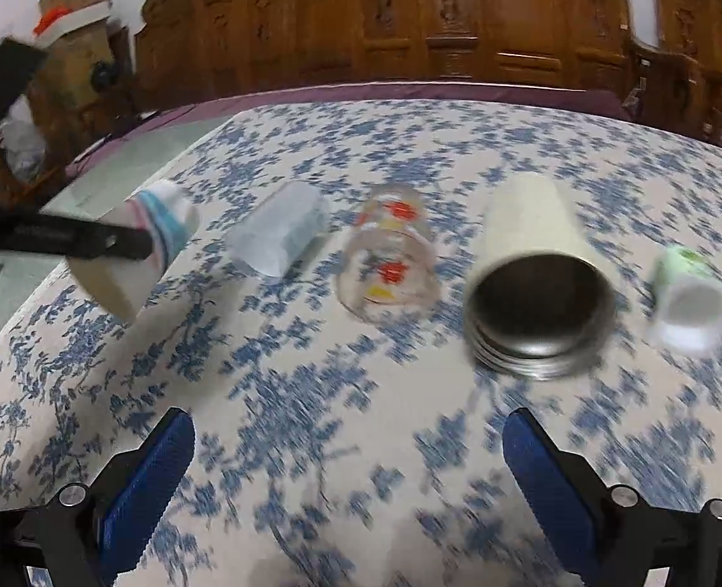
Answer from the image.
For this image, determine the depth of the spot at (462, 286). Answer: About 11.5 in.
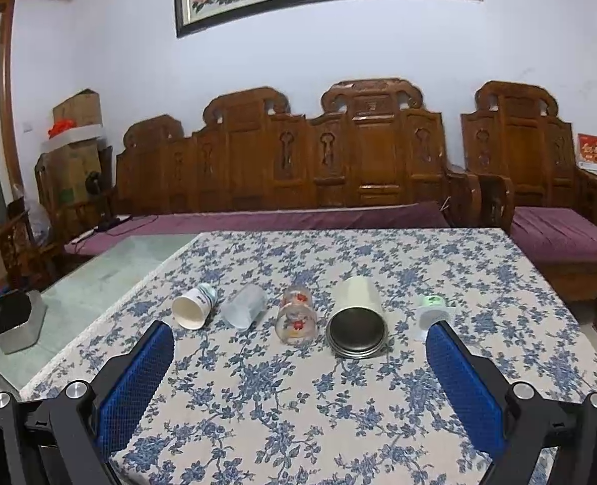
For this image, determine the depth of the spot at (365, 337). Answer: About 18.2 in.
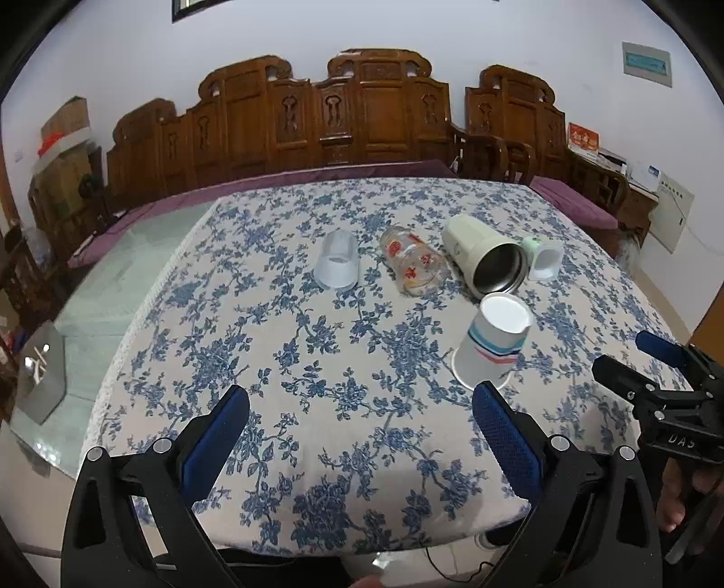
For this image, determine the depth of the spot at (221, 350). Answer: About 12.3 in.
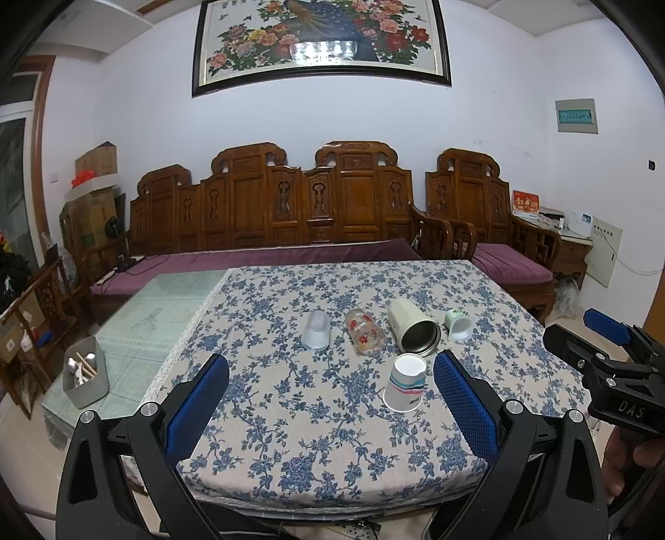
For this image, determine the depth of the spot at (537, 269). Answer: About 43.5 in.
